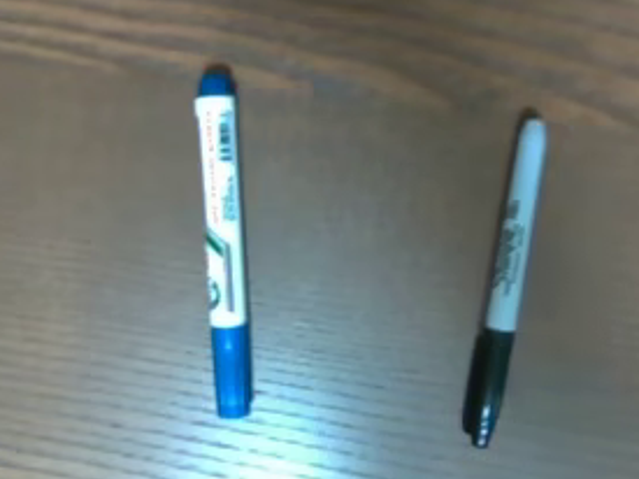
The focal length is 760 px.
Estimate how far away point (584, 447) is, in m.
0.322
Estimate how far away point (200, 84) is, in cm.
30.5
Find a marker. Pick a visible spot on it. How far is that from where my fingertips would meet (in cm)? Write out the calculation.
Where the fingertips would meet: pixel (311, 478), depth: about 9.5 cm
Marker: pixel (528, 163), depth: about 30.6 cm
Forward = object depth - fingertip depth = 30.6 - 9.5 = 21.1 cm
Right of the fingertips: about 8.6 cm
Down from the fingertips: about -5.3 cm
Distance = sqrt(forward^2 + right^2 + down^2) = sqrt(21.1^2 + 8.6^2 + (-5.3)^2) = 23.4 cm
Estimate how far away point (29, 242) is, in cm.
32.2
